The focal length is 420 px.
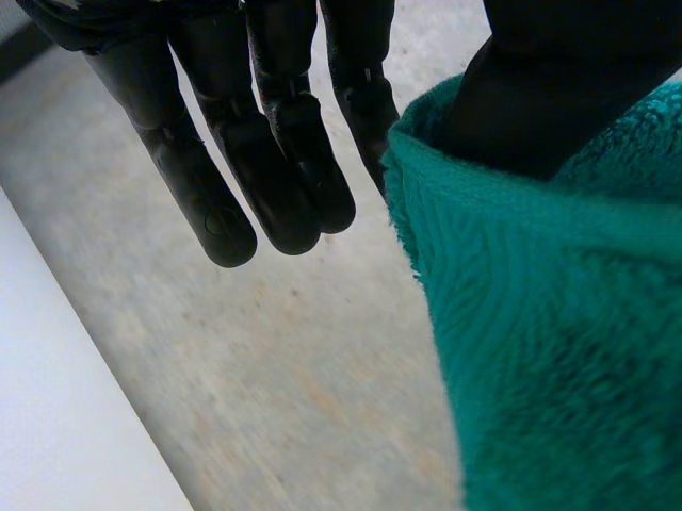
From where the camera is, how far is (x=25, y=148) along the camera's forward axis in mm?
949

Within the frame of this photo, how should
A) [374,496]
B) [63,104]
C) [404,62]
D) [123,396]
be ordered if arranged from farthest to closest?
[63,104], [404,62], [123,396], [374,496]

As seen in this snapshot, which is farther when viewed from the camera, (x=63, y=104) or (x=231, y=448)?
(x=63, y=104)

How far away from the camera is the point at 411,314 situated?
59.8 centimetres

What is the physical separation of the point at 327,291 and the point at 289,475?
0.847 ft

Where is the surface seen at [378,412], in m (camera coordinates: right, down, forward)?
(0.049, 0.204, 0.553)

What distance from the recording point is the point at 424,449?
0.524 m

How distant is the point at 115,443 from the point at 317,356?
0.311 m

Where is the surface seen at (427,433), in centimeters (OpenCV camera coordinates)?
(10.9, 22.3, 53.0)

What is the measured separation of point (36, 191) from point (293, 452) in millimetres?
780

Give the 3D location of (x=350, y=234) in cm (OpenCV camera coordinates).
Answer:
(1.3, -3.9, 67.4)

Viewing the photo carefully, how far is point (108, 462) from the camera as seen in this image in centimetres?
57.3

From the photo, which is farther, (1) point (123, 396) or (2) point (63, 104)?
(2) point (63, 104)

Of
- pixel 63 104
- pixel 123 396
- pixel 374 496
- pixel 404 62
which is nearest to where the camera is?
pixel 374 496

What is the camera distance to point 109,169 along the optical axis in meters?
0.859

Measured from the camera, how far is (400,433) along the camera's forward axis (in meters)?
0.537

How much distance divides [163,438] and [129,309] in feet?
0.744

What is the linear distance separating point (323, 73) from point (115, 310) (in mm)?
591

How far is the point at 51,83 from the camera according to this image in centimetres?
103.6

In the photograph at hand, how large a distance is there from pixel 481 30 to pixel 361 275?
54.4 centimetres

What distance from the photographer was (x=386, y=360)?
57.9 cm

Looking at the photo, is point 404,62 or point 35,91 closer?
point 404,62

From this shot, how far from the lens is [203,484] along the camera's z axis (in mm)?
563
